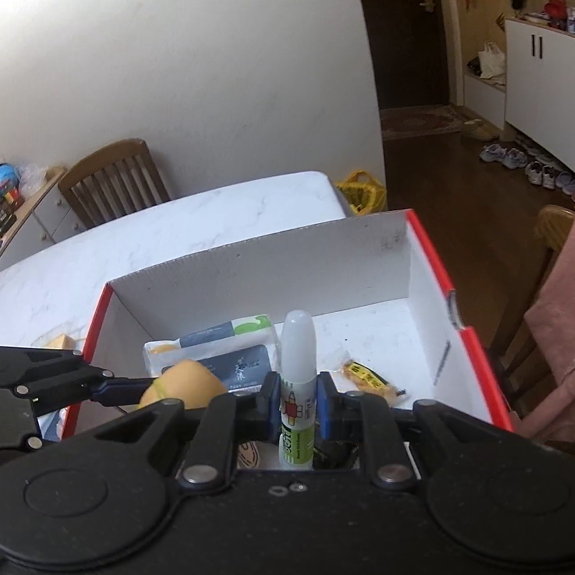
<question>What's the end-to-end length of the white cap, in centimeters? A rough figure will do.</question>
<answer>3</answer>
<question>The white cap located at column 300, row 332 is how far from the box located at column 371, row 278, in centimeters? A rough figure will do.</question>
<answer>18</answer>
